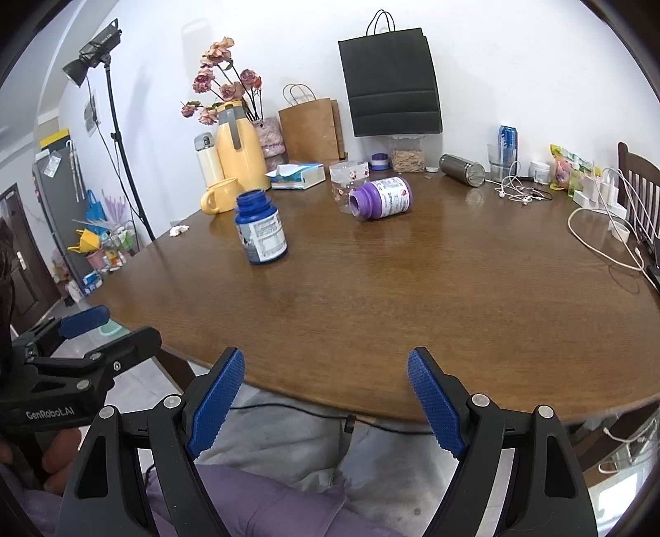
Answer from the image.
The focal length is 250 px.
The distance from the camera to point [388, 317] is 9.2 inches.
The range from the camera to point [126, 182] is 53.0 inches.
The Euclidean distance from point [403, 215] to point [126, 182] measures 77.7 inches.
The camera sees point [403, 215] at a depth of 16.6 inches.
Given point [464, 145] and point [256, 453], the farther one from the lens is point [464, 145].
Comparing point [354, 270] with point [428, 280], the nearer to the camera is point [428, 280].
